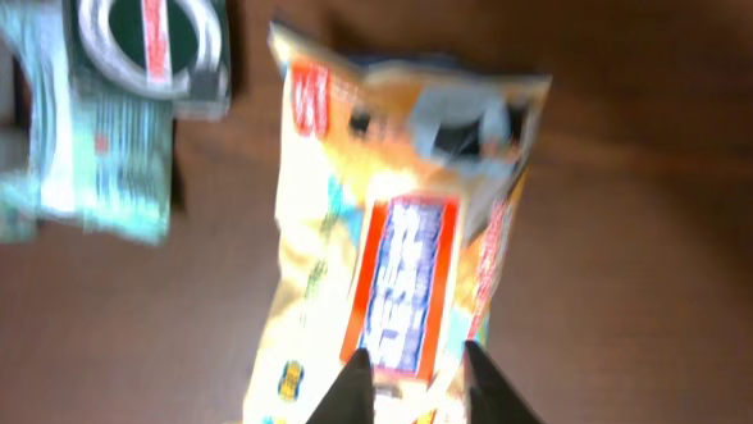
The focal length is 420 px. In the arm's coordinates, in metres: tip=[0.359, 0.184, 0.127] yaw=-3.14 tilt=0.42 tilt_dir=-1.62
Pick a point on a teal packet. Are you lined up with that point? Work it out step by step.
Teal packet: pixel (92, 183)
Where the gripper would land: (402, 305)
Offset right in the picture ~ -0.143 m
Offset up in the picture ~ 0.054 m
Picture right, in the arm's axes = (cos(yaw), sin(yaw)) = (cos(-3.14), sin(-3.14)) = (-1.000, -0.002)
Picture up, in the arm's axes = (-sin(yaw), cos(yaw)) = (0.002, -1.000)
Move = offset right * picture right + offset up * picture up = -0.143 * (-1.000, -0.002) + 0.054 * (0.002, -1.000) = (0.143, -0.054) m
Goal = tip + move = (0.359, 0.184) + (0.143, -0.054) = (0.502, 0.130) m
Length of the move = sqrt(0.143**2 + (-0.054)**2) = 0.153 m
Lined up (within 0.02 m)? 0.153 >= 0.02, so no
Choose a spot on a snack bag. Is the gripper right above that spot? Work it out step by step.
Snack bag: pixel (407, 132)
Where the gripper would land: (402, 305)
Offset right in the picture ~ 0.001 m
Offset up in the picture ~ 0.076 m
Picture right, in the arm's axes = (cos(yaw), sin(yaw)) = (cos(-3.14), sin(-3.14)) = (-1.000, -0.002)
Picture up, in the arm's axes = (-sin(yaw), cos(yaw)) = (0.002, -1.000)
Move = offset right * picture right + offset up * picture up = 0.001 * (-1.000, -0.002) + 0.076 * (0.002, -1.000) = (-0.001, -0.076) m
Goal = tip + move = (0.359, 0.184) + (-0.001, -0.076) = (0.358, 0.108) m
Length of the move = sqrt((-0.001)**2 + (-0.076)**2) = 0.076 m
Lined up (within 0.02 m)? 0.076 >= 0.02, so no
